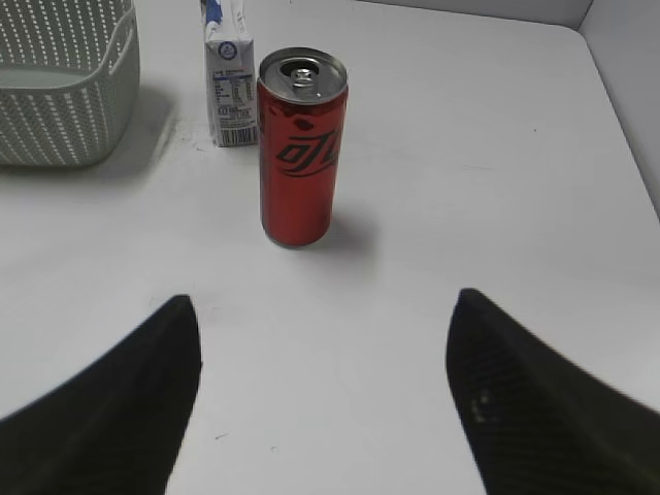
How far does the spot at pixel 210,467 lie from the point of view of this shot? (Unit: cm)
Around 28 cm.

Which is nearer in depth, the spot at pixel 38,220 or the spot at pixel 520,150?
The spot at pixel 38,220.

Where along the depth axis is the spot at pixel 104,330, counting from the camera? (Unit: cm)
Around 33 cm.

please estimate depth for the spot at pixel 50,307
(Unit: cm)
Around 34 cm.

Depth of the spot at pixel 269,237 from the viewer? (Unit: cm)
Around 39 cm.

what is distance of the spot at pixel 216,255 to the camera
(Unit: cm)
Around 38 cm.

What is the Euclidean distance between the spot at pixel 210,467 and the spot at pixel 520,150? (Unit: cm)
Around 37 cm.

